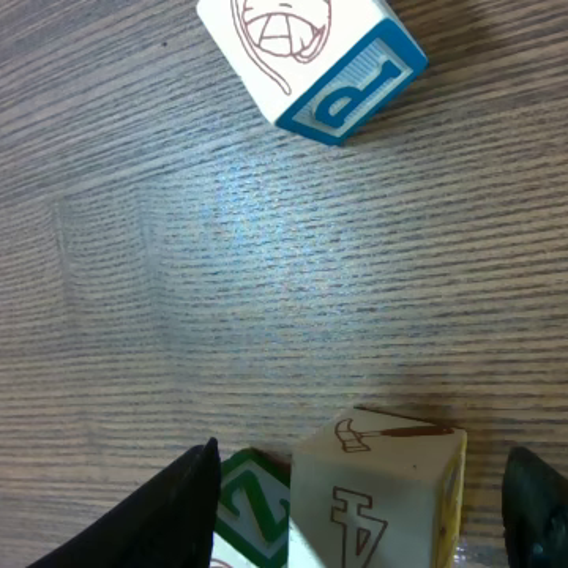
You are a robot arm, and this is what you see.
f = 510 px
Q: The bird cube at 325,56 — how far ahead of the fingertips along the approach axis, in mm?
A: 29 millimetres
Q: From the hand camera, give the bird cube at 325,56's vertical offset from the gripper centerline. [mm]
A: 70 millimetres up
Q: How much left-right adjustment before the fingers are lined up with the bird cube at 325,56, in mm?
A: 6 millimetres to the left
